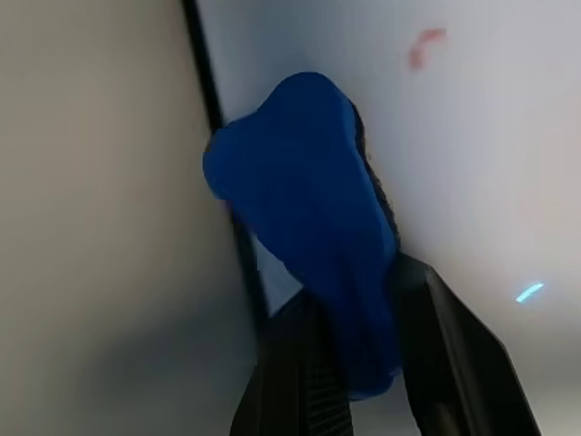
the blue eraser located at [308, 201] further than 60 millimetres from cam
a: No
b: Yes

b

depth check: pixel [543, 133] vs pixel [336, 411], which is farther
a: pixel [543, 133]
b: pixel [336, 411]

a

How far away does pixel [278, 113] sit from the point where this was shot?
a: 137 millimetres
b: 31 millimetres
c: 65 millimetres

a

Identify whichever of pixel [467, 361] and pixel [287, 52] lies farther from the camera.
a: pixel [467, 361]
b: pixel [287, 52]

b

